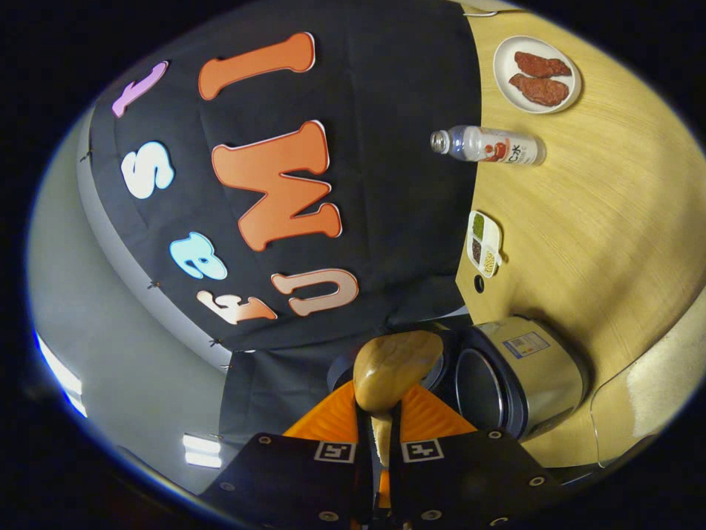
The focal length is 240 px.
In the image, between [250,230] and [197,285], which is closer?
[250,230]

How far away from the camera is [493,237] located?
52.5 centimetres

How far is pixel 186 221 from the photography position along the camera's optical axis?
0.64 meters

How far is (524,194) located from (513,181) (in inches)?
1.95

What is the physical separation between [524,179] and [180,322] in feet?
5.94

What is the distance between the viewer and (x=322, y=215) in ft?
2.21

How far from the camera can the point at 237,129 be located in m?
0.46

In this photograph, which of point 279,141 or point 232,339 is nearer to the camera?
point 279,141

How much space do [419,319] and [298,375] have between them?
0.69 metres

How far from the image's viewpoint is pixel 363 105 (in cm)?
43.8

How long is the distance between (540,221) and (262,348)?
1309mm

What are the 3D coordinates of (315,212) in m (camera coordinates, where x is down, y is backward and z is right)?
(-0.168, -0.664, -0.108)

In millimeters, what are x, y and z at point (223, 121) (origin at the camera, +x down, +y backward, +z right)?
(-410, -432, -339)

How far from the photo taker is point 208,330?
109.6cm

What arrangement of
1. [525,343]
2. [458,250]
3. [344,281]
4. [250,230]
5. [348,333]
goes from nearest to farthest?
1. [525,343]
2. [250,230]
3. [458,250]
4. [344,281]
5. [348,333]

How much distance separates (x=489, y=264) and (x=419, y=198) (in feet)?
0.95

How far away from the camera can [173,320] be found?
1.22 meters

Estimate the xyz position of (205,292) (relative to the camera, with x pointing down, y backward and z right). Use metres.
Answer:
(0.131, -0.903, -0.657)

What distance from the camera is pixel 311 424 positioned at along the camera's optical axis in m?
0.08

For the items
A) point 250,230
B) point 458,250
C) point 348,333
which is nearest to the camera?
point 250,230

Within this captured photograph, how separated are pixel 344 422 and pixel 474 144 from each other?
0.38m

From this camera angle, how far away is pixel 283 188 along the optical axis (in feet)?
1.96

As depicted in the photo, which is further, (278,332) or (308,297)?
(278,332)
